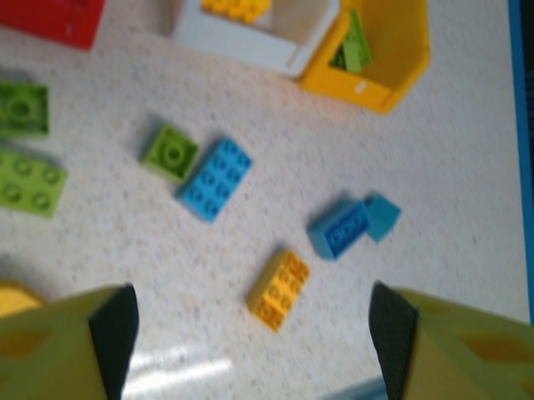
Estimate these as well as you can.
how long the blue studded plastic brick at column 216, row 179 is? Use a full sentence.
At its longest, the blue studded plastic brick at column 216, row 179 measures roughly 6.4 cm.

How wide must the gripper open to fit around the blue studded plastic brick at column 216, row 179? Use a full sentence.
For the blue studded plastic brick at column 216, row 179, the width is 3.5 cm.

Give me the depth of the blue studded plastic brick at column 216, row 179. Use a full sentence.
From where the picture was taken, the blue studded plastic brick at column 216, row 179 is about 29.3 cm away.

